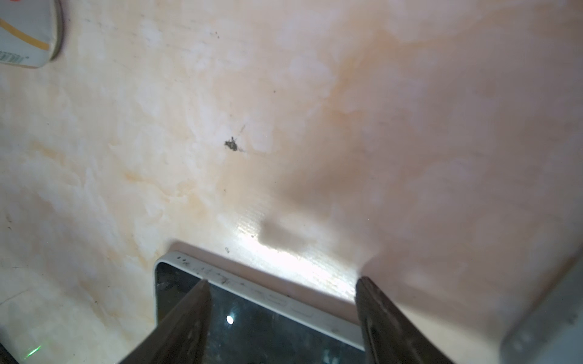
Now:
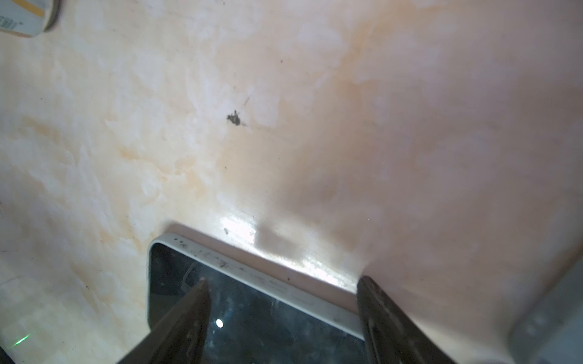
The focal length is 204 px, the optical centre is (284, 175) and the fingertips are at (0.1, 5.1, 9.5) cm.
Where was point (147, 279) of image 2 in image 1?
[154, 296]
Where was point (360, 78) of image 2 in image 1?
[350, 108]
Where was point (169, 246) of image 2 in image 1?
[173, 265]
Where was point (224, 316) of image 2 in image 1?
[228, 330]
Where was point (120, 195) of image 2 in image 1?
[125, 216]
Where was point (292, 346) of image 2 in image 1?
[294, 357]
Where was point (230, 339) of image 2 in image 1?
[236, 352]
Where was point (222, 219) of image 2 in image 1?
[223, 239]
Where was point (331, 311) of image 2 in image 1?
[329, 322]
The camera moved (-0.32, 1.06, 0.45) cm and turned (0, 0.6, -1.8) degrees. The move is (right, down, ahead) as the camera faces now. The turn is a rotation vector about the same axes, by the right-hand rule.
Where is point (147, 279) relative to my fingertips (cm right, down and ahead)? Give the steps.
Match in image 1: (154, 296)
Lens distortion: small, but non-square pixels can throw off triangulation
Depth by eye ≈ 13.3 cm
Right of the camera ≈ -8.9 cm
Down from the camera ≈ 6.4 cm
From the fingertips = (right, down, depth) - fingertips = (-8.9, 6.4, 13.3) - (0.1, 5.1, 9.5) = (-9.0, 1.3, 3.8) cm
Between the fingers? no
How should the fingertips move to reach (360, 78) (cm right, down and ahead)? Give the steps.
Match in image 1: (350, 108)
Lens distortion: small
Corrected for the turn = (350, 108) rotated by (0, -0.6, 1.8) degrees = (350, 110)
Disparity in y = 110 - 78 = 32 px
Pixels from centre = 110 - 175 = -65 px
Depth = (focal length * move down - pixels from centre * move ahead) / disparity = (204 * 1.06 - (-65) * 0.45) / 32 = (216.24 - (-29.25)) / 32 = 245.49 / 32 = 7.7 cm
Right of the camera ≈ 2.9 cm
Down from the camera ≈ -3.4 cm
From the fingertips = (right, down, depth) - fingertips = (2.9, -3.4, 7.7) - (0.1, 5.1, 9.5) = (2.8, -8.5, -1.8) cm
Between the fingers? no
